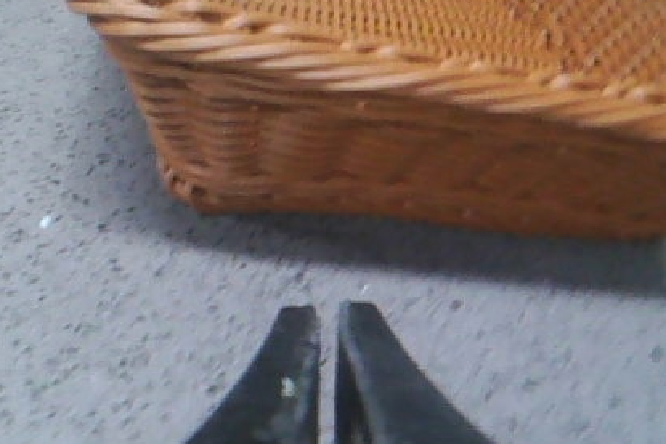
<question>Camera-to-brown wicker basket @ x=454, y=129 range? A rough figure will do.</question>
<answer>19 cm</answer>
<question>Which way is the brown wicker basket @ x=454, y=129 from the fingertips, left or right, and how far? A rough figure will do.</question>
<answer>3 cm to the right</answer>
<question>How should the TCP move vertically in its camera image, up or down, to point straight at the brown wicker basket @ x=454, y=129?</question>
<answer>up</answer>
